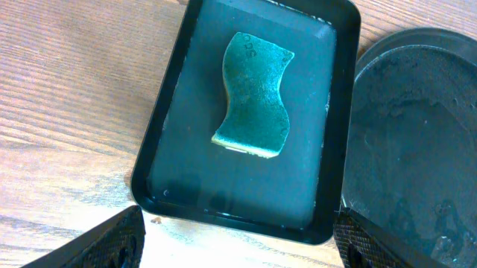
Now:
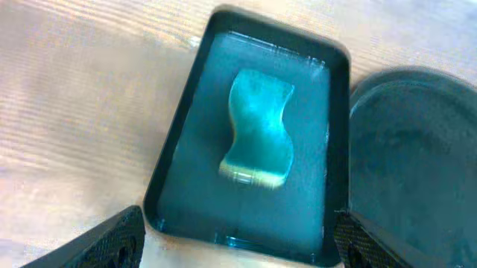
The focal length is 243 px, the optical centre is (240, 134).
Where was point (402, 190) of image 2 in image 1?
[399, 163]
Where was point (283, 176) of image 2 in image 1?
[277, 153]
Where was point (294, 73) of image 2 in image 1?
[296, 35]
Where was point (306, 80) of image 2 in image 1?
[309, 43]
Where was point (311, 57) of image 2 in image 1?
[316, 17]
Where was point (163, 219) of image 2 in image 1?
[153, 197]
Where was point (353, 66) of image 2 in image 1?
[363, 28]
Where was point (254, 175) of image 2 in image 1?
[247, 151]
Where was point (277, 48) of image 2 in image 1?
[278, 5]
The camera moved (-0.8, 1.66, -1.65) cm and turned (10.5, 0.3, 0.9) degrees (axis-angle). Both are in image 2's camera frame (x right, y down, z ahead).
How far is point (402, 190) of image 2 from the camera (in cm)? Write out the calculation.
In image 1: (399, 163)
Lens distortion: small
With the camera's turn undone = (399, 163) rotated by (-10.5, -0.3, -0.9) degrees = (404, 207)
Parallax in y = 207 - 190 = 17 px
Pixels from centre = 207 - 134 = 73 px
Depth = (focal length * move down - pixels from centre * move ahead) / parallax = (243 * 1.66 - 73 * (-1.65)) / 17 = (403.38 - (-120.45)) / 17 = 523.83 / 17 = 30.8 cm
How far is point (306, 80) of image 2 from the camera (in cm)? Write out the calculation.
In image 1: (309, 43)
Lens distortion: small
With the camera's turn undone = (309, 43) rotated by (-10.5, -0.3, -0.9) degrees = (303, 90)
Parallax in y = 90 - 80 = 10 px
Pixels from centre = 90 - 134 = -44 px
Depth = (focal length * move down - pixels from centre * move ahead) / parallax = (243 * 1.66 - (-44) * (-1.65)) / 10 = (403.38 - 72.6) / 10 = 330.78 / 10 = 33.1 cm
